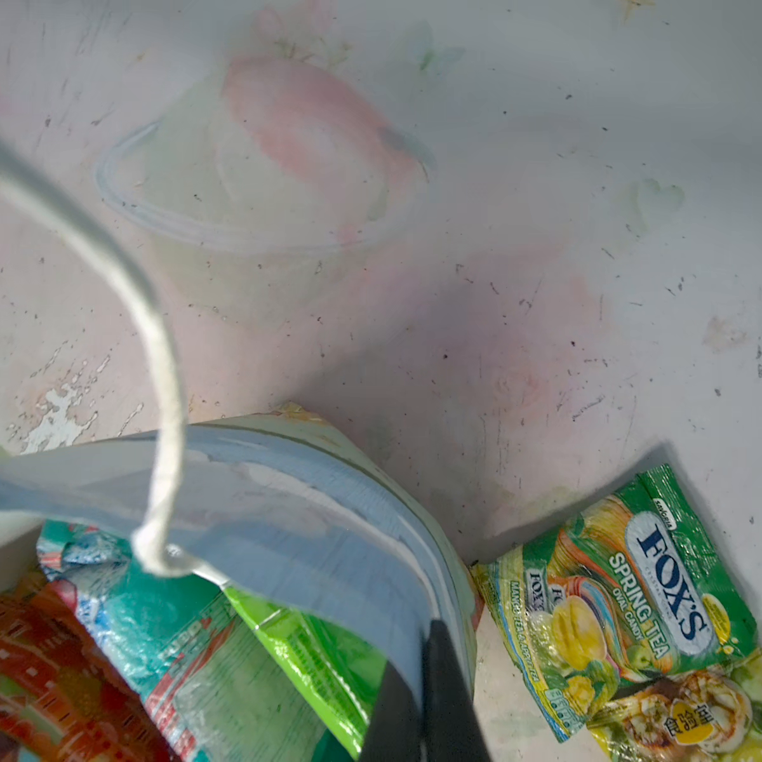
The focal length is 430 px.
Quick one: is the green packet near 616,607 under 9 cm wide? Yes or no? no
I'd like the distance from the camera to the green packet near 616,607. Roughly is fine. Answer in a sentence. It's roughly 29 cm from the lens.
